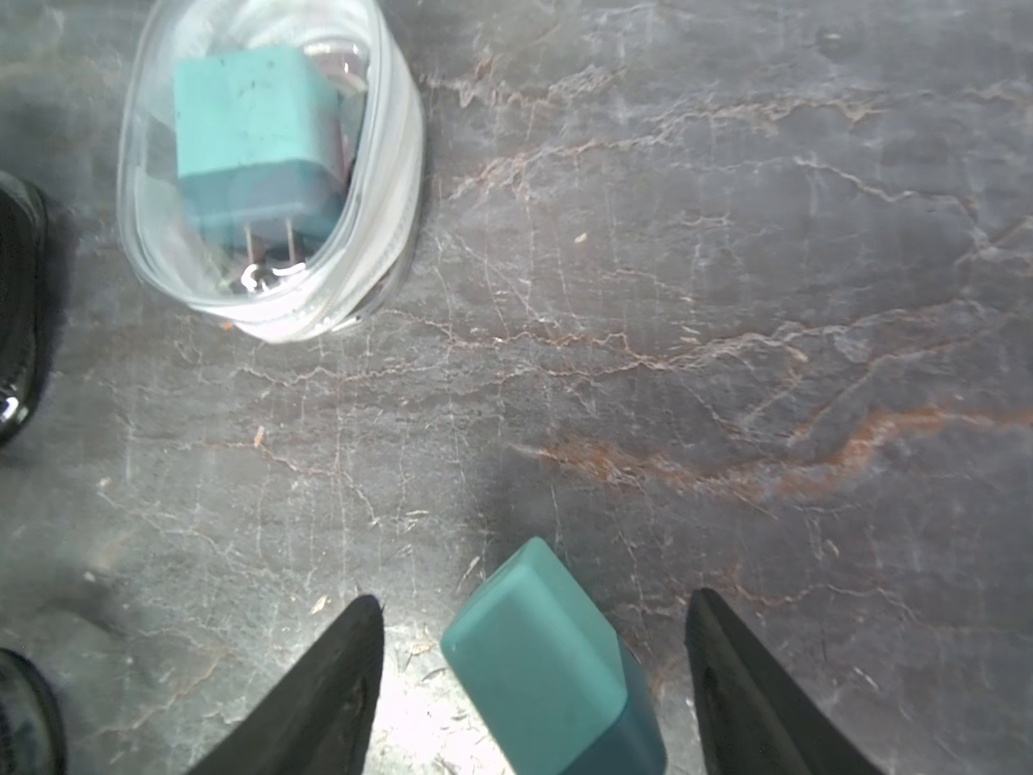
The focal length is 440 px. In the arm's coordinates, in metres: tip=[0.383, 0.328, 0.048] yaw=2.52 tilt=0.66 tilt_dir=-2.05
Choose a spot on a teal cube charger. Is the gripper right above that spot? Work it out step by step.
Teal cube charger: at (261, 175)
Where the gripper would land: (543, 589)
Error right in the image ≈ -0.076 m
Error up in the image ≈ 0.106 m
Image right, in the arm's axes = (cos(yaw), sin(yaw)) = (cos(2.52), sin(2.52)) = (-0.813, 0.582)
Image up, in the arm's axes = (-sin(yaw), cos(yaw)) = (-0.582, -0.813)
Move = error right × image right + error up × image up = -0.076 × (-0.813, 0.582) + 0.106 × (-0.582, -0.813) = (0.000, -0.130) m
Goal = tip + move = (0.383, 0.328) + (0.000, -0.130) = (0.383, 0.198) m
Distance to move = √(0.000² + (-0.130)²) = 0.130 m
Lined up (within 0.02 m)? 0.130 ≥ 0.02, so no
